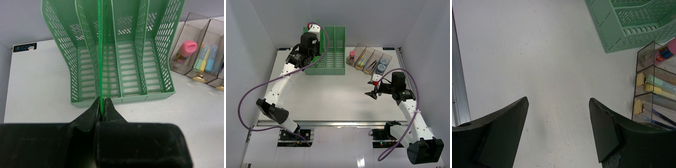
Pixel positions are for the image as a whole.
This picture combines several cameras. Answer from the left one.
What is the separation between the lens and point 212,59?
49.9cm

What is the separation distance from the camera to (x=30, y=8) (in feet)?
1.492

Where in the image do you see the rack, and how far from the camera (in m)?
(159,45), 0.494 m

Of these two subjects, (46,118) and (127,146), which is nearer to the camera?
(127,146)

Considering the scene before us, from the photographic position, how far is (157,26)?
492 mm

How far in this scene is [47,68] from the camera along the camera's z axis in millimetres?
572

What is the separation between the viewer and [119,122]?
0.081m

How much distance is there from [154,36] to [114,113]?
516mm

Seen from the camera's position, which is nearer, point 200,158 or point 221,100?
point 200,158

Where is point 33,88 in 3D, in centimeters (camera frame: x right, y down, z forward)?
(-30.8, 1.2, 55.1)

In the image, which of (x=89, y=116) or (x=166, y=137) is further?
(x=89, y=116)

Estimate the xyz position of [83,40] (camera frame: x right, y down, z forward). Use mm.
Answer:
(-103, -177, 544)

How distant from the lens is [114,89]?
1.686ft

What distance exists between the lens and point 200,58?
0.490m

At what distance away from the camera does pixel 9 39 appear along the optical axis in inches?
22.86

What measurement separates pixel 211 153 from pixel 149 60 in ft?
1.205

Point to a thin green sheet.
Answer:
(99, 52)

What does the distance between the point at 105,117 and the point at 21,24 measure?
0.592m

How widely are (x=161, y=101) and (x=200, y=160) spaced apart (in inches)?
8.34
